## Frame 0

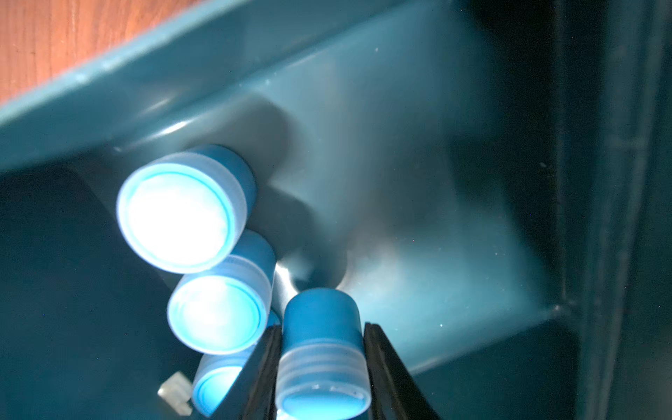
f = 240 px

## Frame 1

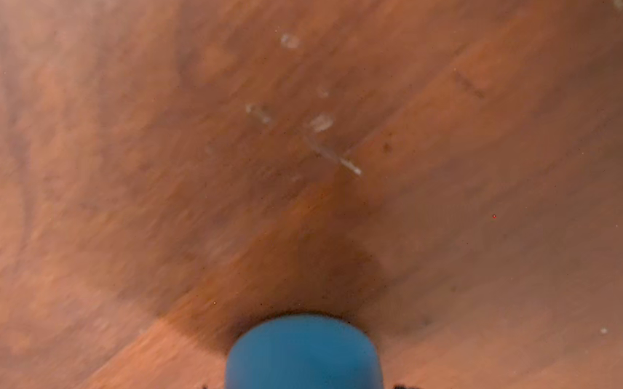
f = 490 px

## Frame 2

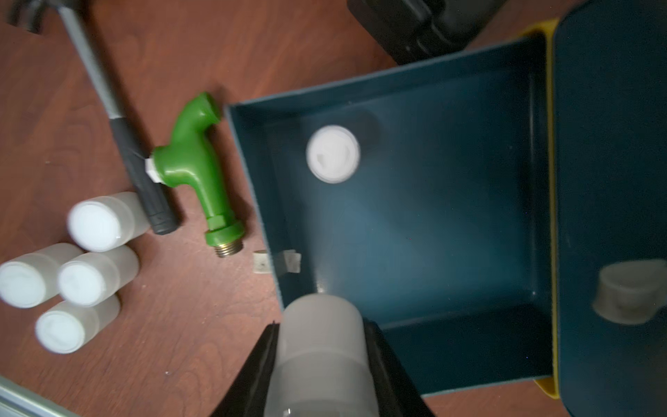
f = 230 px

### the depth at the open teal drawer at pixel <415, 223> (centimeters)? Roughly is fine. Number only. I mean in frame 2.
19

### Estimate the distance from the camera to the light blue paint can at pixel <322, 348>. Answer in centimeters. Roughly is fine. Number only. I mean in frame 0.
8

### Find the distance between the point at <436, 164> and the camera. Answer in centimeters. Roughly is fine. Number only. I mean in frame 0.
11

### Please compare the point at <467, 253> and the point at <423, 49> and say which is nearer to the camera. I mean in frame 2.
point at <423, 49>

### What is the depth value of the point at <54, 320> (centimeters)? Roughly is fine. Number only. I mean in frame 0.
7

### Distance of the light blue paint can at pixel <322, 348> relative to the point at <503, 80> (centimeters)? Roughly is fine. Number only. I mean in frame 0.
12

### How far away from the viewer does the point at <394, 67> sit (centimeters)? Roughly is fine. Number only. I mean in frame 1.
7

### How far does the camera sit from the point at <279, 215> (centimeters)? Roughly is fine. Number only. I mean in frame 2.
17

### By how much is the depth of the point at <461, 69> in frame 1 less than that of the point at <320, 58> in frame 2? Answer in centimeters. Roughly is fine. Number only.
10

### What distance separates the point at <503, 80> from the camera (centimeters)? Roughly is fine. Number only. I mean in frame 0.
10

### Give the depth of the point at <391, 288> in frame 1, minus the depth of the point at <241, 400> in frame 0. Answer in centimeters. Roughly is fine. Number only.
4

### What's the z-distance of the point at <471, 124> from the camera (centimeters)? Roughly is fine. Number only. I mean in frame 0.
11

